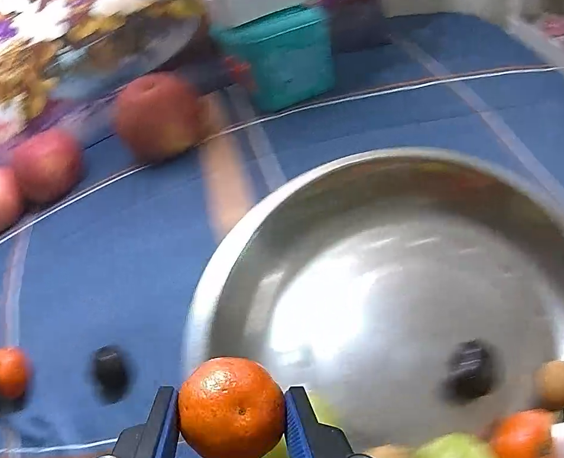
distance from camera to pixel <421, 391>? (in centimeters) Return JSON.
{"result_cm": 16.3}
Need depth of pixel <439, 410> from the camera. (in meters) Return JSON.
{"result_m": 0.155}
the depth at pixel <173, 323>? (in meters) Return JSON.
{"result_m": 0.206}
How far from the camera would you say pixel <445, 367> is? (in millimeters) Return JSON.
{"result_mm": 168}
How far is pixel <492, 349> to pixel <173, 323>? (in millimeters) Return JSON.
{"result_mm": 188}
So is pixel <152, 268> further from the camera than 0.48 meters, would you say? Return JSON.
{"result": false}
